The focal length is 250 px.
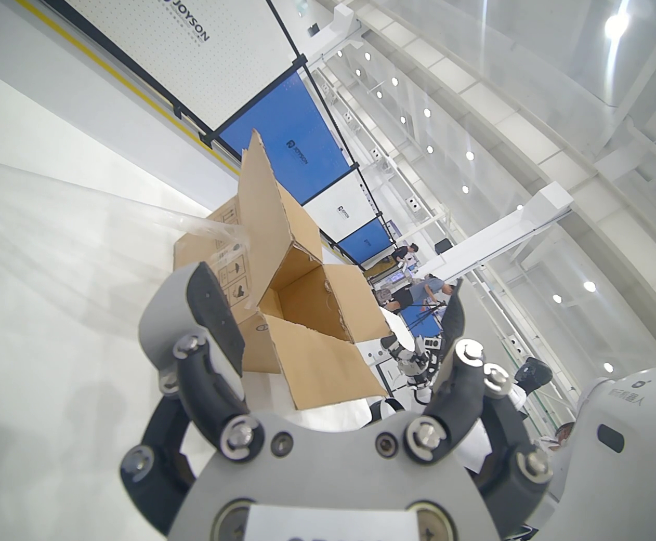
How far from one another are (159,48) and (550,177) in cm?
607.1

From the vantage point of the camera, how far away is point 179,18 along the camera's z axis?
156.0 cm

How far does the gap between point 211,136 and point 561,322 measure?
8159mm

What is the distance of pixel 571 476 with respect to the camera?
12.10 inches

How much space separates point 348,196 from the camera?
3.761m

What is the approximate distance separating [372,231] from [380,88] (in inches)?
196.22

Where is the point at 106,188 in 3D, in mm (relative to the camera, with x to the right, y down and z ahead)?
(-364, -135, 398)

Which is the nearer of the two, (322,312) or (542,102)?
(322,312)

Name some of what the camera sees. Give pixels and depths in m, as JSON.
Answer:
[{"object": "box", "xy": [288, 286], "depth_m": 0.688}]

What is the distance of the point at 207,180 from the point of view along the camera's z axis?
2041 millimetres

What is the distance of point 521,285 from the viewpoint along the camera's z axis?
632.6cm

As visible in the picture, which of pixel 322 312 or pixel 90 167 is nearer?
pixel 90 167

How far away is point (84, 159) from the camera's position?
1.262ft

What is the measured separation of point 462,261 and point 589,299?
9.173 ft

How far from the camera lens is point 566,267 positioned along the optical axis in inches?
196.02

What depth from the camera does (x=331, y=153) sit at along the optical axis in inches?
118.19

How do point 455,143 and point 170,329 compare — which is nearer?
point 170,329

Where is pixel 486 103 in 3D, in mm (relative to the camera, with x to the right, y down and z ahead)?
(3346, -3553, 4948)
